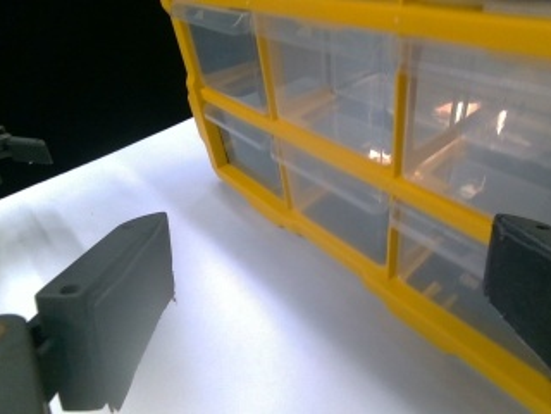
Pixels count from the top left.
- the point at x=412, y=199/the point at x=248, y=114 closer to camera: The point at x=412, y=199.
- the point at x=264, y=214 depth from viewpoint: 40cm.
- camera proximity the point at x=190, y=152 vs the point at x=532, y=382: The point at x=532, y=382.
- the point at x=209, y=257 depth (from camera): 37cm.
